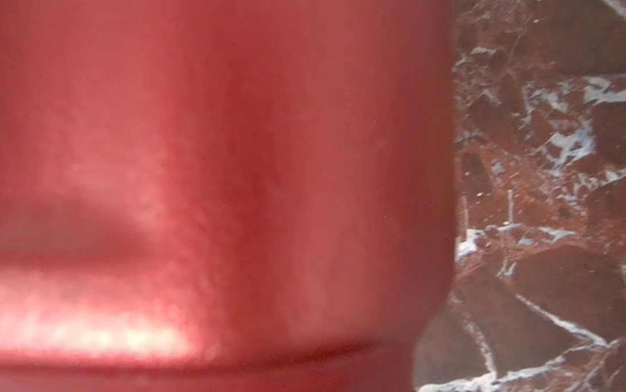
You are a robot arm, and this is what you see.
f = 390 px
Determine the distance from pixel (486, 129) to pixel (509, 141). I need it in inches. 0.6
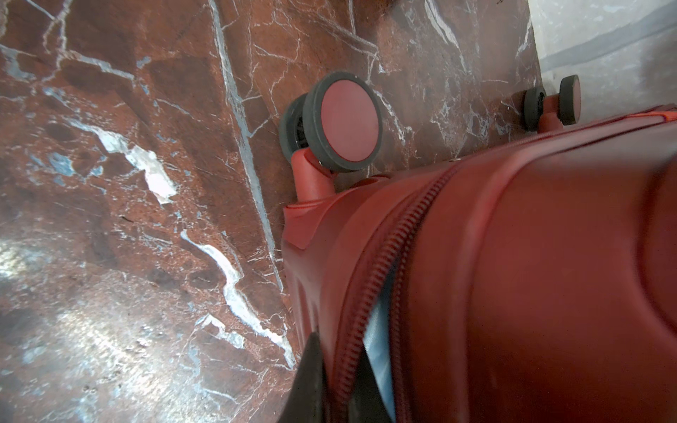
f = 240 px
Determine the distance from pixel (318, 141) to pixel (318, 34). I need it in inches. 4.2
